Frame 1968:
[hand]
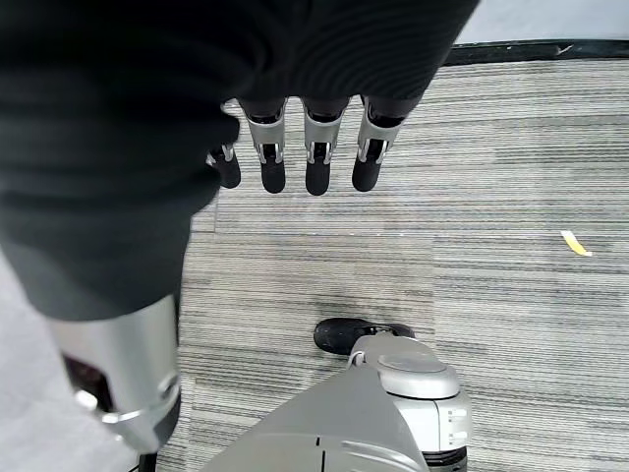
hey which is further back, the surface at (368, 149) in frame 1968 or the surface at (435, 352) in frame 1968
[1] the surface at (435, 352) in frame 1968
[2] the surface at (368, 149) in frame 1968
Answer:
[1] the surface at (435, 352) in frame 1968
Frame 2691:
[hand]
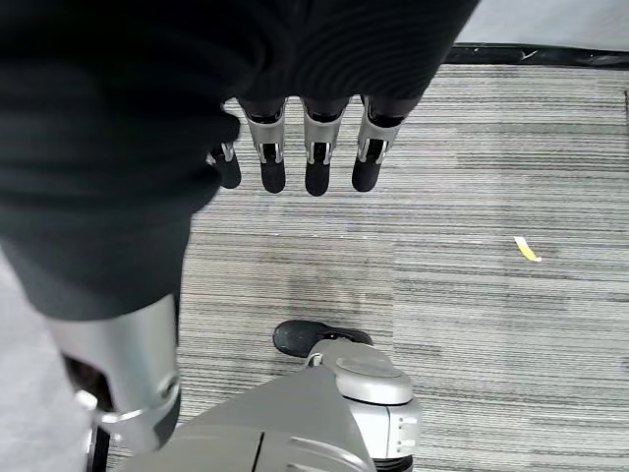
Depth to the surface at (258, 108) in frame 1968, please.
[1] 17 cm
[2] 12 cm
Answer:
[2] 12 cm
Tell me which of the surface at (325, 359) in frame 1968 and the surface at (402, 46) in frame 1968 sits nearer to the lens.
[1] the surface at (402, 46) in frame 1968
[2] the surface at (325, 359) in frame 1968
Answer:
[1] the surface at (402, 46) in frame 1968
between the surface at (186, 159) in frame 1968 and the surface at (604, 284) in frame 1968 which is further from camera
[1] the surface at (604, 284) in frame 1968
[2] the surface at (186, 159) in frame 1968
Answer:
[1] the surface at (604, 284) in frame 1968
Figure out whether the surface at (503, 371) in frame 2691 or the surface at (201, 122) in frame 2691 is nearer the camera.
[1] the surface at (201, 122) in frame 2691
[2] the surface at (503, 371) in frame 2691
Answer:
[1] the surface at (201, 122) in frame 2691
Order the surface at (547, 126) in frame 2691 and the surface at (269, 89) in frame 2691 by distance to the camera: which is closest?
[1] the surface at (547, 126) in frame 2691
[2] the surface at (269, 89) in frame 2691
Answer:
[2] the surface at (269, 89) in frame 2691
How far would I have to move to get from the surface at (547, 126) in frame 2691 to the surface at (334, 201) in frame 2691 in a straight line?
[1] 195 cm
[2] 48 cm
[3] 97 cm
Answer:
[2] 48 cm
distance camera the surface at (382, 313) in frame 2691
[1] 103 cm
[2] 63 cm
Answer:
[2] 63 cm
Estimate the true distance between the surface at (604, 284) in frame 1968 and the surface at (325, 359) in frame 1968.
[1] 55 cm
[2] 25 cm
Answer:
[1] 55 cm
